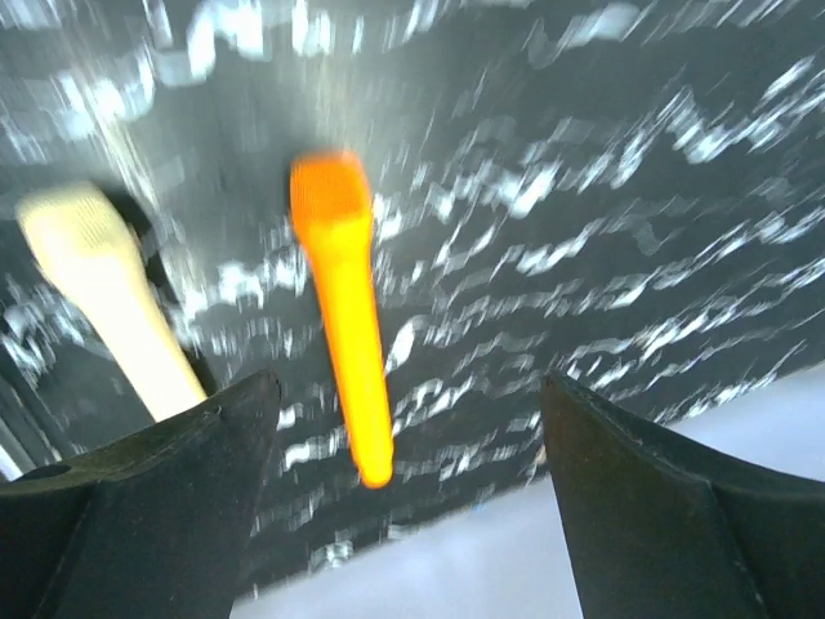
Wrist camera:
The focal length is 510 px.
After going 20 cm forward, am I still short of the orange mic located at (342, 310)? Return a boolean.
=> False
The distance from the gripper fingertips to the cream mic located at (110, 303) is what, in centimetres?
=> 20.3
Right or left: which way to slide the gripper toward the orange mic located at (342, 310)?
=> left
